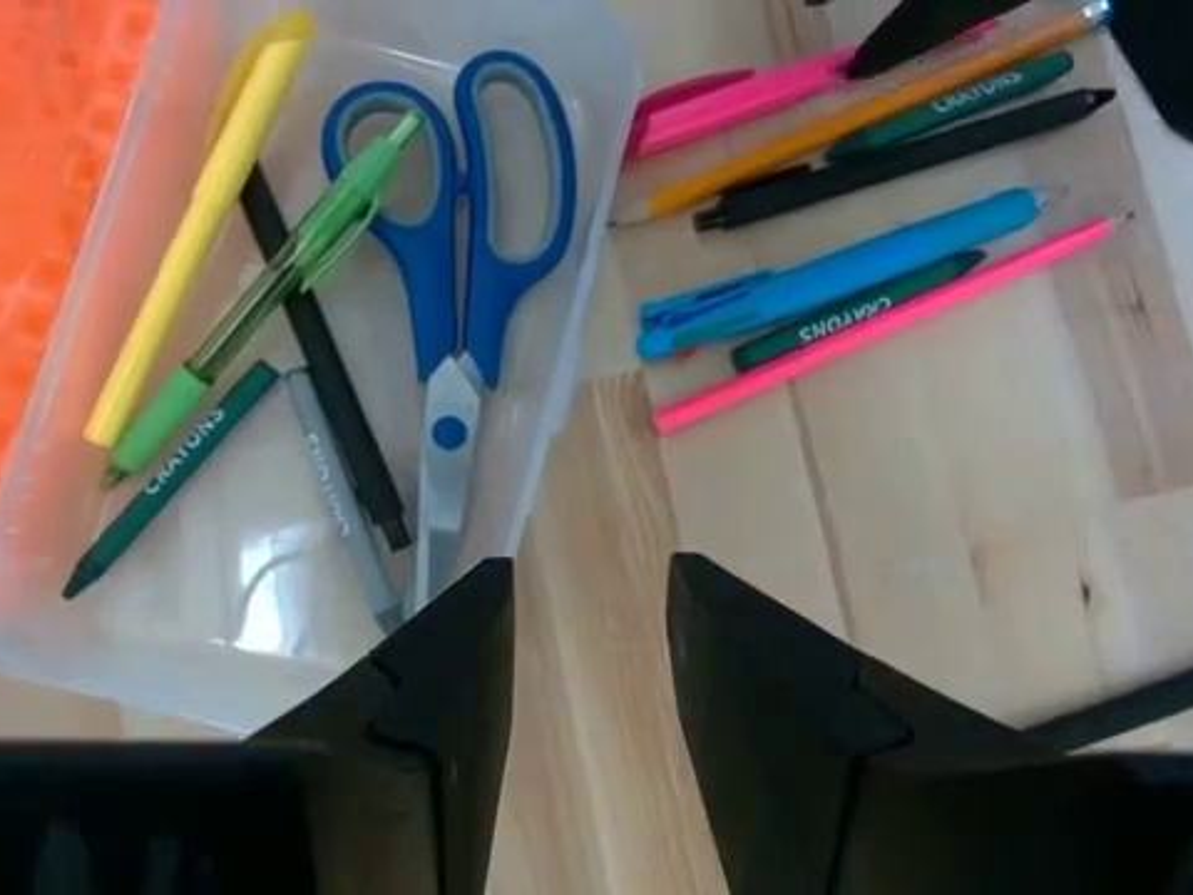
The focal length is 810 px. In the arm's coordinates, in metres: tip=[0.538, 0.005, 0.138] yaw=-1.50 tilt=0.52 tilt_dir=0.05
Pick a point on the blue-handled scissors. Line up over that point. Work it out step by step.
Blue-handled scissors: pixel (456, 249)
Where the gripper would land: (553, 597)
Error right in the image ~ -0.030 m
Error up in the image ~ 0.102 m
Image right, in the arm's axes = (cos(yaw), sin(yaw)) = (cos(-1.50), sin(-1.50)) = (0.071, -0.997)
Image up, in the arm's axes = (-sin(yaw), cos(yaw)) = (0.997, 0.071)
Move = error right * image right + error up * image up = -0.030 * (0.071, -0.997) + 0.102 * (0.997, 0.071) = (0.100, 0.037) m
Goal = tip + move = (0.538, 0.005) + (0.100, 0.037) = (0.638, 0.042) m
Length of the move = sqrt(0.100**2 + 0.037**2) = 0.107 m
Lined up to begin with (within 0.02 m)? 0.107 >= 0.02, so no
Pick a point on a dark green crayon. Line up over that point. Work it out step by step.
Dark green crayon: pixel (172, 473)
Where the gripper would land: (553, 597)
Error right in the image ~ -0.110 m
Error up in the image ~ 0.035 m
Image right, in the arm's axes = (cos(yaw), sin(yaw)) = (cos(-1.50), sin(-1.50)) = (0.071, -0.997)
Image up, in the arm's axes = (-sin(yaw), cos(yaw)) = (0.997, 0.071)
Move = error right * image right + error up * image up = -0.110 * (0.071, -0.997) + 0.035 * (0.997, 0.071) = (0.027, 0.112) m
Goal = tip + move = (0.538, 0.005) + (0.027, 0.112) = (0.565, 0.117) m
Length of the move = sqrt(0.027**2 + 0.112**2) = 0.115 m
Lined up to begin with (within 0.02 m)? 0.115 >= 0.02, so no
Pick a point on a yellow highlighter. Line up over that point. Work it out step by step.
Yellow highlighter: pixel (197, 237)
Where the gripper would land: (553, 597)
Error right in the image ~ -0.101 m
Error up in the image ~ 0.100 m
Image right, in the arm's axes = (cos(yaw), sin(yaw)) = (cos(-1.50), sin(-1.50)) = (0.071, -0.997)
Image up, in the arm's axes = (-sin(yaw), cos(yaw)) = (0.997, 0.071)
Move = error right * image right + error up * image up = -0.101 * (0.071, -0.997) + 0.100 * (0.997, 0.071) = (0.093, 0.108) m
Goal = tip + move = (0.538, 0.005) + (0.093, 0.108) = (0.631, 0.113) m
Length of the move = sqrt(0.093**2 + 0.108**2) = 0.143 m
Lined up to begin with (within 0.02 m)? 0.143 >= 0.02, so no
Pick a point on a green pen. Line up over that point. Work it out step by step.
Green pen: pixel (282, 259)
Where the gripper would land: (553, 597)
Error right in the image ~ -0.077 m
Error up in the image ~ 0.095 m
Image right, in the arm's axes = (cos(yaw), sin(yaw)) = (cos(-1.50), sin(-1.50)) = (0.071, -0.997)
Image up, in the arm's axes = (-sin(yaw), cos(yaw)) = (0.997, 0.071)
Move = error right * image right + error up * image up = -0.077 * (0.071, -0.997) + 0.095 * (0.997, 0.071) = (0.089, 0.084) m
Goal = tip + move = (0.538, 0.005) + (0.089, 0.084) = (0.627, 0.089) m
Length of the move = sqrt(0.089**2 + 0.084**2) = 0.122 m
Lined up to begin with (within 0.02 m)? 0.122 >= 0.02, so no
